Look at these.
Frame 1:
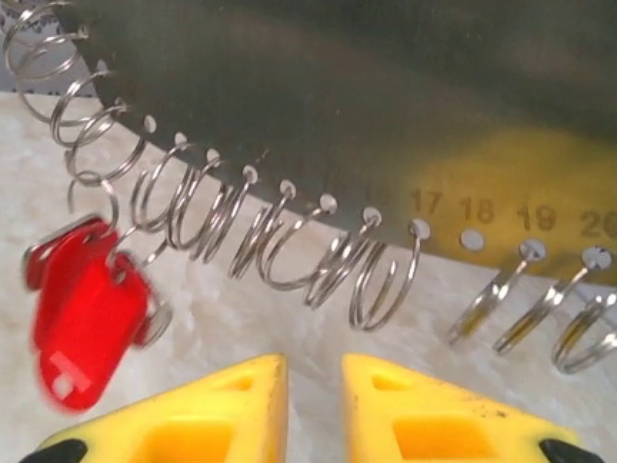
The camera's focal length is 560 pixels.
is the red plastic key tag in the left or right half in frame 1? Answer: left
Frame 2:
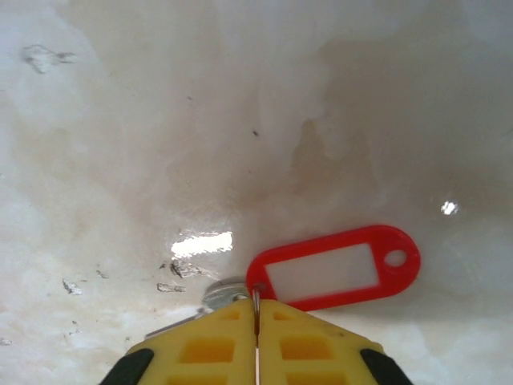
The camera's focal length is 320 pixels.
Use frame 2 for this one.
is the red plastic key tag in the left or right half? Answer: right
